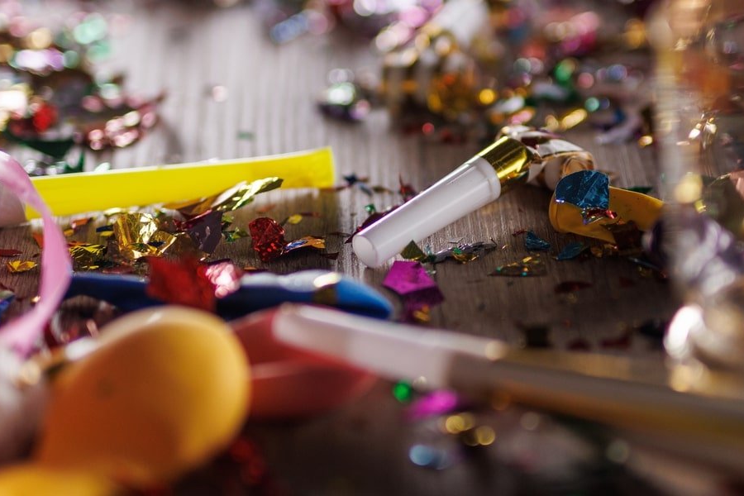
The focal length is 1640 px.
the yellow balloon at pixel 149,398 camera range: 30 cm.
required jaw opening for the yellow balloon at pixel 149,398: 3 cm.
point-to-point distance the yellow balloon at pixel 149,398–the yellow party horn at pixel 116,186: 13 cm.
